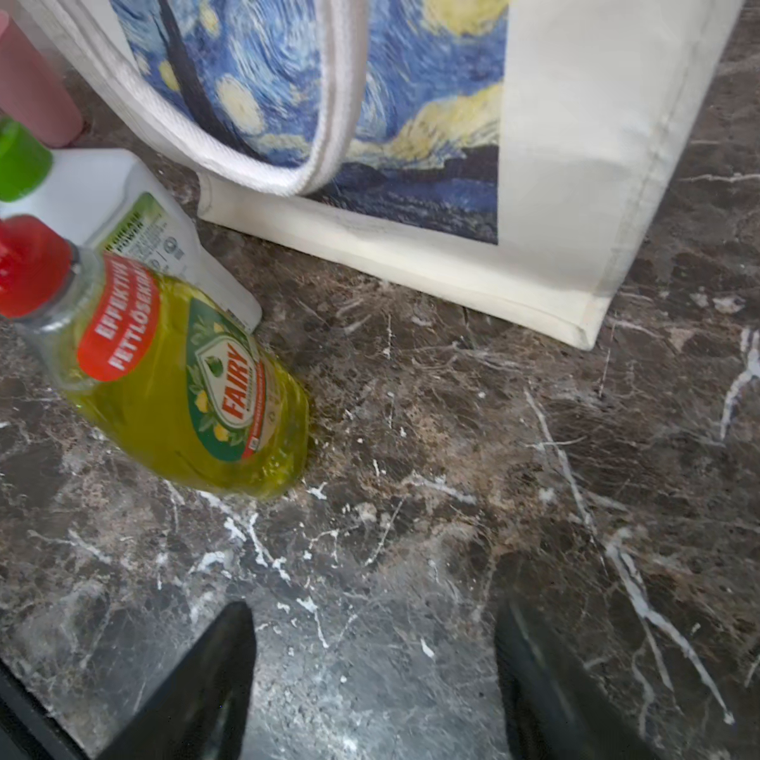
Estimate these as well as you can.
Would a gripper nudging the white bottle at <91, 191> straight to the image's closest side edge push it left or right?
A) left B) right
A)
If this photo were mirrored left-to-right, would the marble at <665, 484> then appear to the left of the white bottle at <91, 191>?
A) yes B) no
A)
